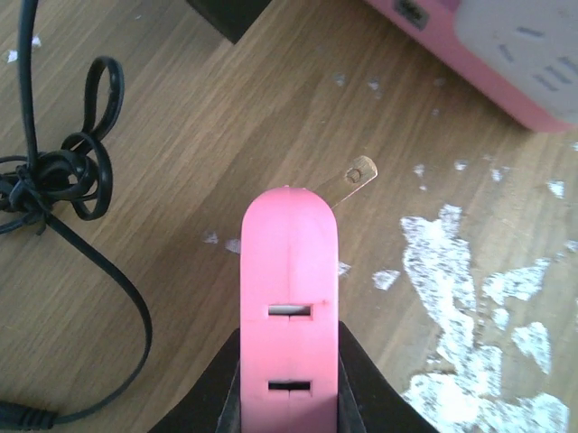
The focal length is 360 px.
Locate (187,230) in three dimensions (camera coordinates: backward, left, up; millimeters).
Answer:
(-136, 38, -4)

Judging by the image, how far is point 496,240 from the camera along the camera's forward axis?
14.2cm

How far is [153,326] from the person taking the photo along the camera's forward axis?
5.06 inches

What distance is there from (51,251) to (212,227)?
61mm

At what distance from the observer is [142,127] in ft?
0.471

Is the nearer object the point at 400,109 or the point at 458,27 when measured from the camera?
the point at 458,27

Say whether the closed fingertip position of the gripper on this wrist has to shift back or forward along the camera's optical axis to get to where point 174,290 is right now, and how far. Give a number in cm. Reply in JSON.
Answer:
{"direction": "forward", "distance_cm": 3.6}

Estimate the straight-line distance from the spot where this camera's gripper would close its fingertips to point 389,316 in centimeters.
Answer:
5.4

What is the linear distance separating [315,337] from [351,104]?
11.8cm

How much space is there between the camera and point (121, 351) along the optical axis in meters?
0.126

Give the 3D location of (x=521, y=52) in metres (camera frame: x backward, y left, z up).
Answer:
(-0.111, -0.074, 0.053)

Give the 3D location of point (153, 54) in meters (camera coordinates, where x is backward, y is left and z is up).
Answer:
(-0.150, 0.058, 0.071)

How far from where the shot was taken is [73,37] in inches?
5.90

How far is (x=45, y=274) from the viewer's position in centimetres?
13.0

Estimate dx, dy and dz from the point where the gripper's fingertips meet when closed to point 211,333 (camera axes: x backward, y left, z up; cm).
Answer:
(-3.4, 2.8, -0.7)

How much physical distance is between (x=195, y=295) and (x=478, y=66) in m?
0.139

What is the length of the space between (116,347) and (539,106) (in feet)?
0.576

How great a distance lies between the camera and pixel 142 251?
5.26 inches

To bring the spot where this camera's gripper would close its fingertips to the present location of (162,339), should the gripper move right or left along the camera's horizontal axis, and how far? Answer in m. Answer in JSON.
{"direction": "left", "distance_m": 0.046}

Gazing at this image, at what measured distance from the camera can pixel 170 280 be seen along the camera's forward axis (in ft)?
0.433

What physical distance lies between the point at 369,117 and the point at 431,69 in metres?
0.038

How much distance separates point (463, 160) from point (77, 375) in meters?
0.170

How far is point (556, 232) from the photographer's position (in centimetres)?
14.4

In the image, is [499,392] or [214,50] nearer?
[499,392]

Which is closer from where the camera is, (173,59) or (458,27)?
(458,27)
